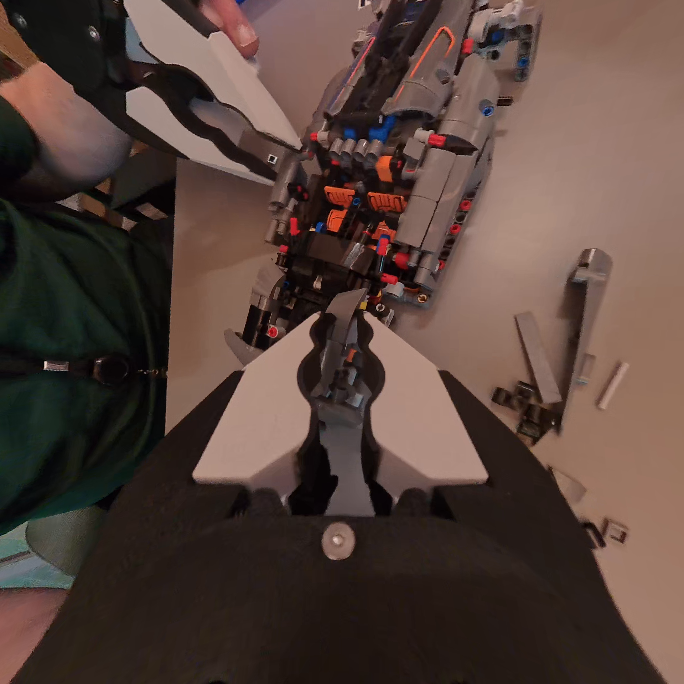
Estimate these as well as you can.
For this image, determine the depth of the spot at pixel x=554, y=429. In m, please. Just the number.

0.142

Next: the spot at pixel x=346, y=259 or the spot at pixel x=310, y=48, which is closer to the camera?

spot at pixel x=346, y=259

Tell me how far it is between the spot at pixel x=115, y=651 and the spot at pixel x=346, y=259. In m, please. Just the number.

0.148

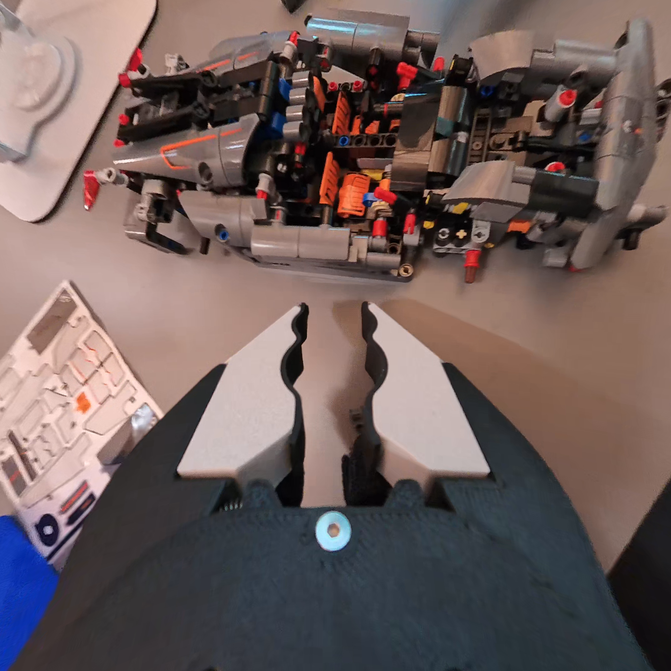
For this image, determine the depth of the spot at pixel x=545, y=38. In m, please. Just the number.

0.113

Next: the spot at pixel x=334, y=97 or the spot at pixel x=266, y=502, which is closer to the camera?

spot at pixel x=266, y=502

Tell me how far it is between the spot at pixel x=572, y=187 and the spot at pixel x=266, y=502. In m, please. Just the number.

0.149

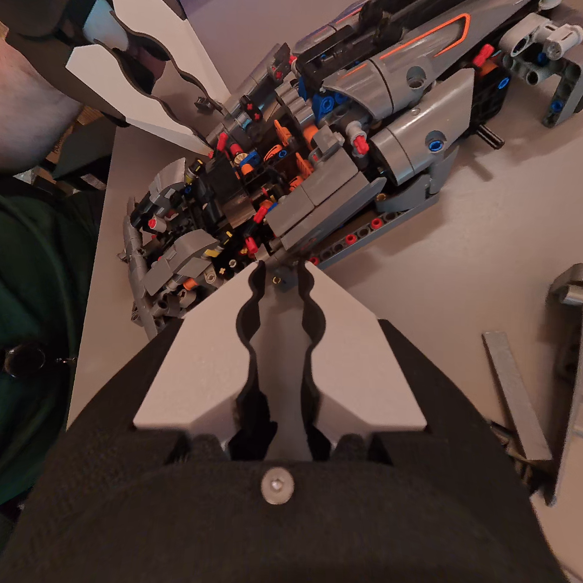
For this image, determine the depth of the spot at pixel x=141, y=147. In m, please. Just the number.

0.284

Next: the spot at pixel x=165, y=186 or the spot at pixel x=492, y=145, which is closer to the camera?

spot at pixel x=492, y=145

Tell me how far it is between the spot at pixel x=577, y=7 and the spot at pixel x=492, y=145. In m, please. Just the number.

0.098

